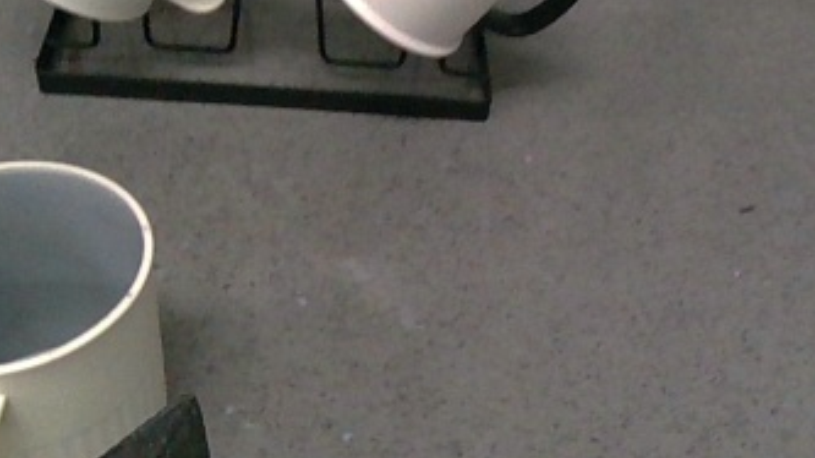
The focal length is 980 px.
Ignoring sideways offset, the cup at [1, 290] is ahead of the fingertips along the tool axis by 8 inches.
Taken left-right from the claw, the cup at [1, 290] is located 7 inches left.
